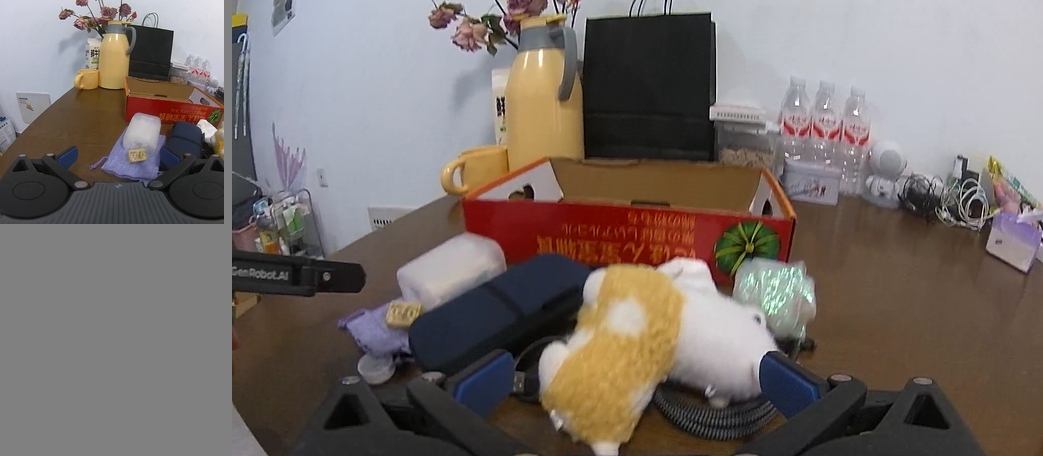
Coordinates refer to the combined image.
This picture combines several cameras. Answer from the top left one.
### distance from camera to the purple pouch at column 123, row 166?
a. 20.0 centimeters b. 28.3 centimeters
a.

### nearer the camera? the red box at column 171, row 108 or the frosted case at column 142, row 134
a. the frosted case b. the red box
a.

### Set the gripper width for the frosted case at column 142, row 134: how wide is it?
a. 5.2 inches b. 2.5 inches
b.

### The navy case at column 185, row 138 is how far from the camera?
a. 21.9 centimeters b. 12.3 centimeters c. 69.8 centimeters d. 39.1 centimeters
a.

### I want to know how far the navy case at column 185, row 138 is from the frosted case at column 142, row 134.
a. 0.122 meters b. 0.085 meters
b.

